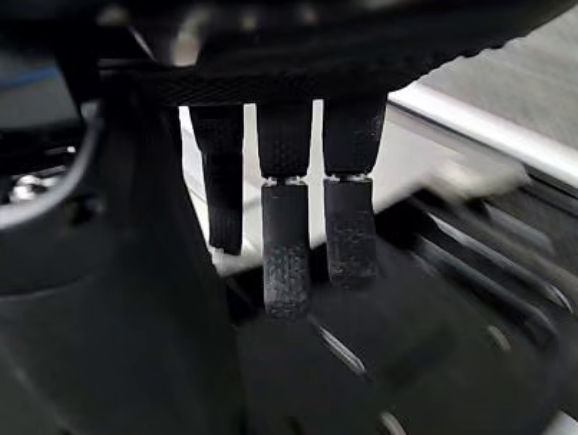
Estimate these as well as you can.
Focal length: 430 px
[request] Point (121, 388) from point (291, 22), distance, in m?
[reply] Estimated: 0.058 meters.
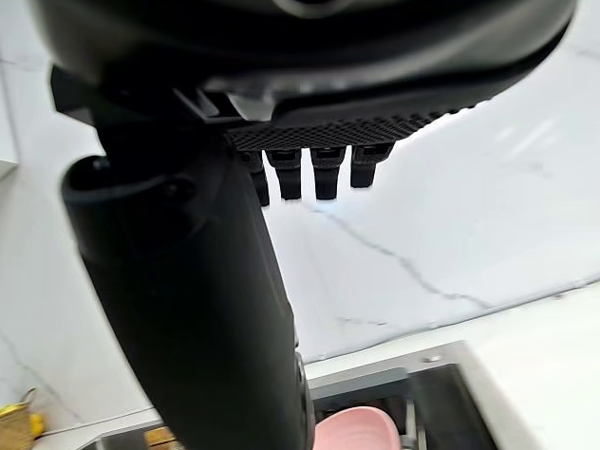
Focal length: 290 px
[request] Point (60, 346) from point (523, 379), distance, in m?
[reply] Estimated: 1.011 meters.
